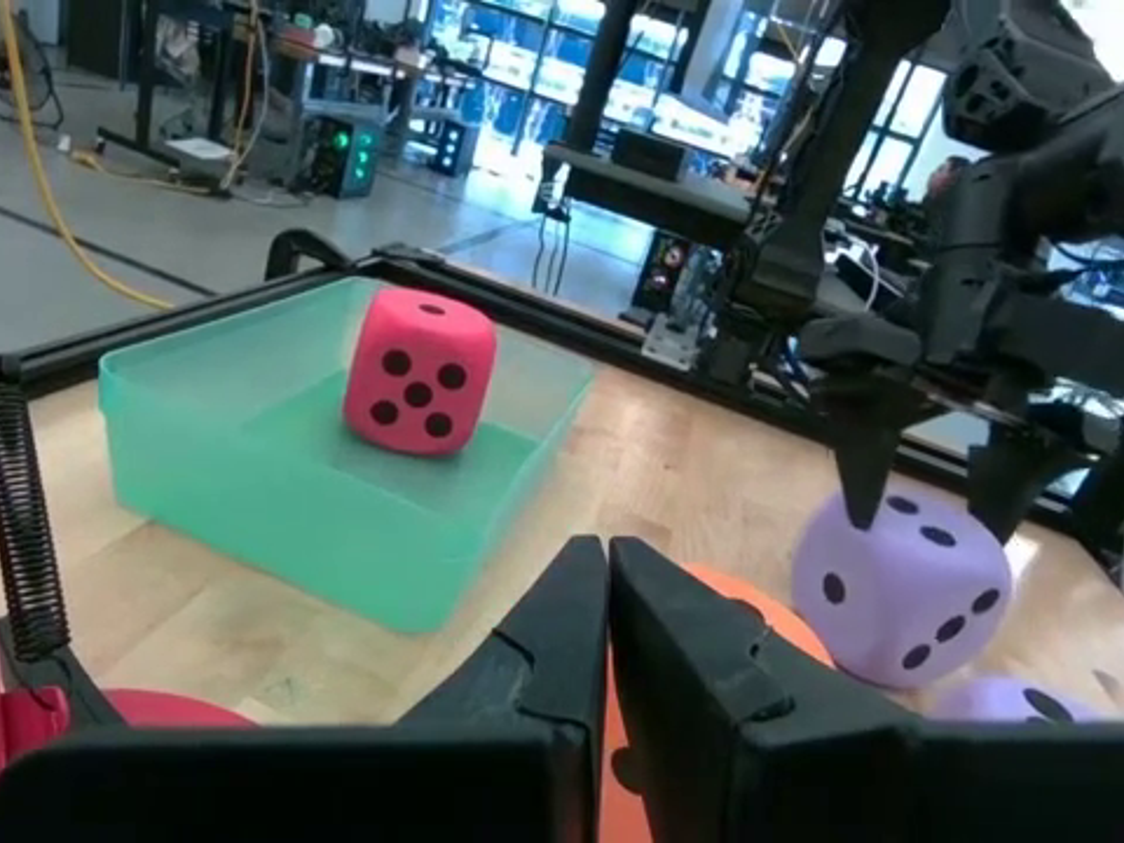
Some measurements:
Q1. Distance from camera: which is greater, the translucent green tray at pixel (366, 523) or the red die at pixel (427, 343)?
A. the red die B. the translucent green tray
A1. A. the red die

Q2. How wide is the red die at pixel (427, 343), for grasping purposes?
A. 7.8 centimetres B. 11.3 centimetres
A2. A. 7.8 centimetres

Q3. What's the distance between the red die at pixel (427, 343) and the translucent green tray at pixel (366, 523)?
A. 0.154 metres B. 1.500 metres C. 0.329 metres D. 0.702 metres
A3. A. 0.154 metres

